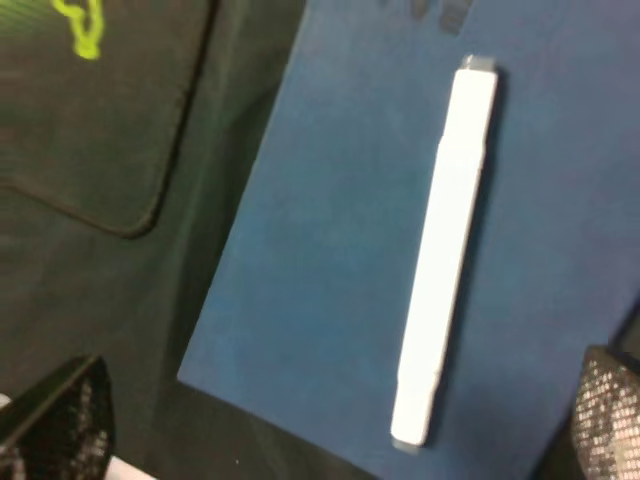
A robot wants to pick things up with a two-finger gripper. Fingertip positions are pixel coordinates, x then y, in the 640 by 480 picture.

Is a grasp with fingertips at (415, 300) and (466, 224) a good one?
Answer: No

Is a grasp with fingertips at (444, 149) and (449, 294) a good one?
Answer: No

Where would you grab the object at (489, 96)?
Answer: [[391, 251], [491, 271]]

